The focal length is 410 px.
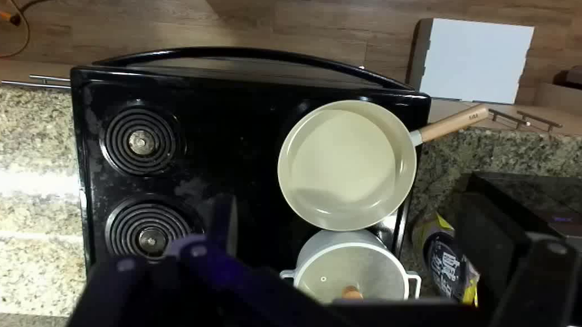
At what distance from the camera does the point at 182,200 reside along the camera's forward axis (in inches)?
29.91

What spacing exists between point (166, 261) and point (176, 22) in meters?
1.295

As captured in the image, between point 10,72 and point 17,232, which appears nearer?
point 17,232

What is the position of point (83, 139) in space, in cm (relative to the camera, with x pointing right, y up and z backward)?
(-36.7, 4.2, -70.8)

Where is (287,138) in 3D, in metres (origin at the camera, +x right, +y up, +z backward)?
(-0.007, 0.042, -0.711)

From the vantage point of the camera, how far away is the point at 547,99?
4.300ft

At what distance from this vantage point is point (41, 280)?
2.816ft

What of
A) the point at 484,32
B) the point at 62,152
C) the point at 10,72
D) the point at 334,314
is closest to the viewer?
the point at 334,314

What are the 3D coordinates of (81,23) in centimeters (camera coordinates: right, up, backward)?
(-65.1, 43.6, -125.6)

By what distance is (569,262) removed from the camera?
0.113 metres

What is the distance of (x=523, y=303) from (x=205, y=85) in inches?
25.92

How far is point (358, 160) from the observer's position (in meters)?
0.779

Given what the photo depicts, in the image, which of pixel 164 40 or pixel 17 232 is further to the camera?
pixel 164 40

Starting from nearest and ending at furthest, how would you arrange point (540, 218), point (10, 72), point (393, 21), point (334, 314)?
point (334, 314) → point (540, 218) → point (10, 72) → point (393, 21)

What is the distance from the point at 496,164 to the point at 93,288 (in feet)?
2.810

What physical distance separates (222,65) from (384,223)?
0.464 metres

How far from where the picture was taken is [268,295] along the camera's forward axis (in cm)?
8.9

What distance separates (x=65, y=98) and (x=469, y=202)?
771 mm

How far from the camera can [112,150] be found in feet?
2.360

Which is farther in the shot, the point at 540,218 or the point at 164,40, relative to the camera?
the point at 164,40

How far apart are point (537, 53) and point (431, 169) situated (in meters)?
0.833

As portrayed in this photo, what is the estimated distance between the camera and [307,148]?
76.3 cm

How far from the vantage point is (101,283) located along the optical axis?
9.6cm
